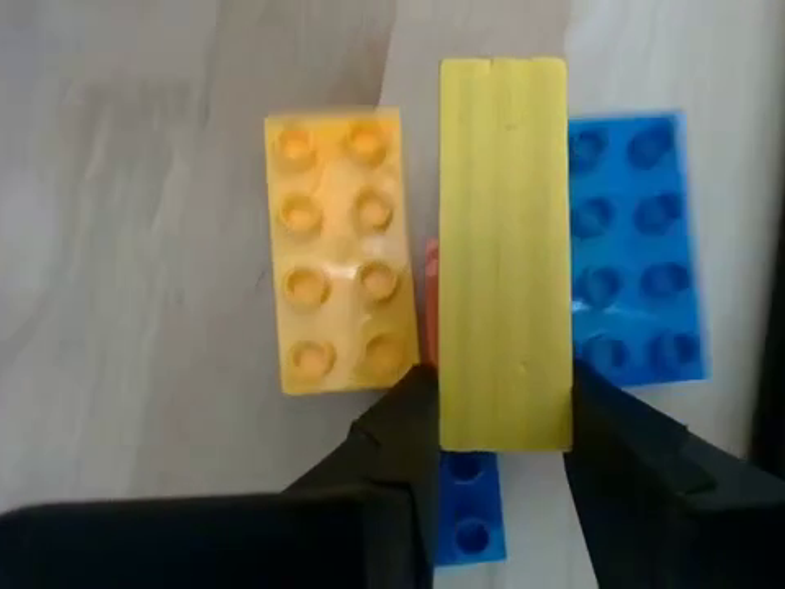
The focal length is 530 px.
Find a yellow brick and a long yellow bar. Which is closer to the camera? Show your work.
Yellow brick: pixel (342, 247), depth ≈ 11.8 cm
Long yellow bar: pixel (502, 254), depth ≈ 9.4 cm
Comparison: 9.4 < 11.8
Closer to the camera: long yellow bar
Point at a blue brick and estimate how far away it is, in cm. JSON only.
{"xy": [640, 246], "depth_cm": 11.9}
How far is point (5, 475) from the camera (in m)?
0.13
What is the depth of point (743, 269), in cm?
14.1
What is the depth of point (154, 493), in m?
0.13
